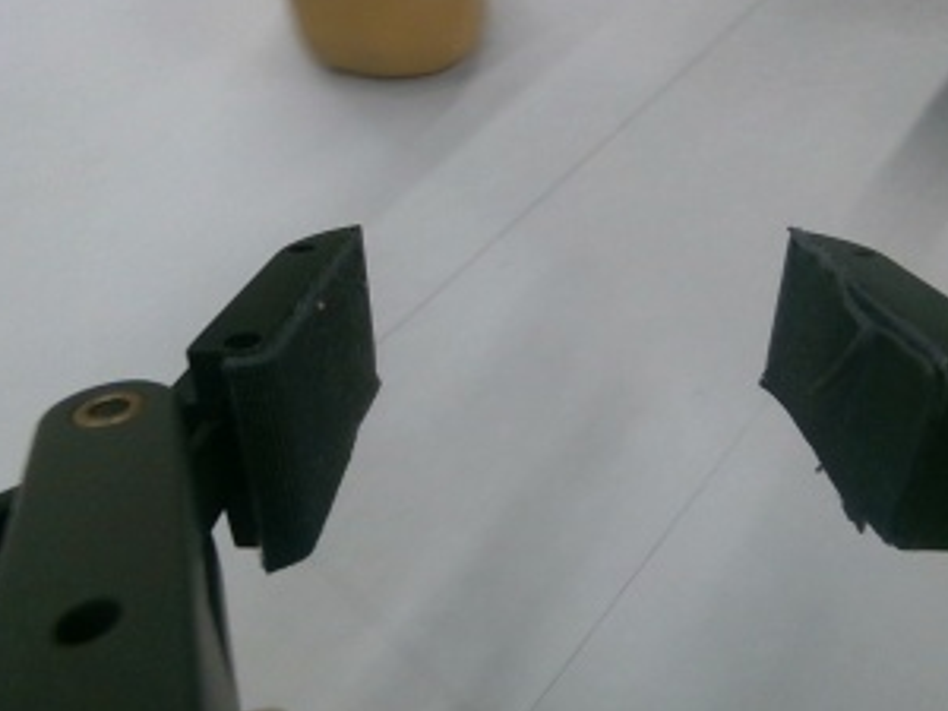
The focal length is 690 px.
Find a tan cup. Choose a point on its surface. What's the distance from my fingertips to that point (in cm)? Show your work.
Where the fingertips would meet: at (558, 315), depth ≈ 10.8 cm
Tan cup: at (390, 17), depth ≈ 21.7 cm
Forward = object depth - fingertip depth = 21.7 - 10.8 = 10.9 cm
Right of the fingertips ≈ -4.8 cm
Down from the fingertips ≈ -9.9 cm
Distance = √(forward² + right² + down²) = √(10.9² + (-4.8)² + (-9.9)²) = 15.5 cm
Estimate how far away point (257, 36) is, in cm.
25.0
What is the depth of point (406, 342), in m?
0.194
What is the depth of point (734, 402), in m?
0.188
